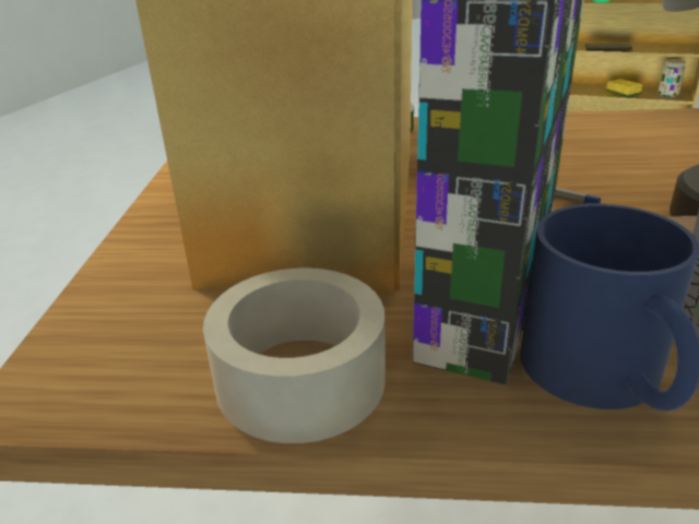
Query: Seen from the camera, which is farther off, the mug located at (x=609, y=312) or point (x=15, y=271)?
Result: Point (x=15, y=271).
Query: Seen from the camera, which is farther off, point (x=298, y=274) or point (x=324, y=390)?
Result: Point (x=298, y=274).
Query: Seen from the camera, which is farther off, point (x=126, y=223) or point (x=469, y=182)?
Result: Point (x=126, y=223).
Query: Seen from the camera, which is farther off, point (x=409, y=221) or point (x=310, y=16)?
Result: Point (x=409, y=221).
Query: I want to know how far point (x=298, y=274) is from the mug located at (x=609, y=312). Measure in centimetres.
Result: 18.0 cm.
